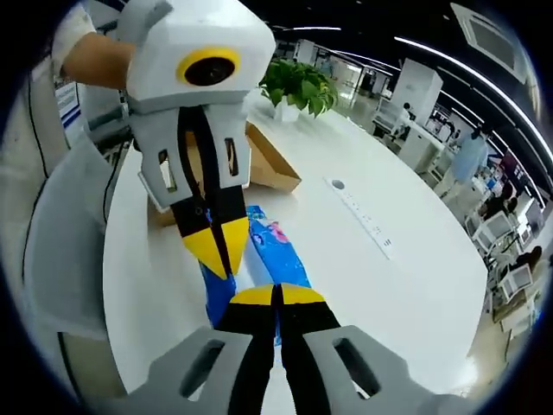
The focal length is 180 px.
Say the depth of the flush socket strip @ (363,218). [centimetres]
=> 41.7
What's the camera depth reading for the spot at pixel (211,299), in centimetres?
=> 12.3
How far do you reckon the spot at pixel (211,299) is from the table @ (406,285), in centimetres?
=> 39.3
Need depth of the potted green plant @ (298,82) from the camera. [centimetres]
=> 58.1
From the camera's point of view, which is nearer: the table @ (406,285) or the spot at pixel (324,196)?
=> table @ (406,285)
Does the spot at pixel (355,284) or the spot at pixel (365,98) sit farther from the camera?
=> spot at pixel (365,98)
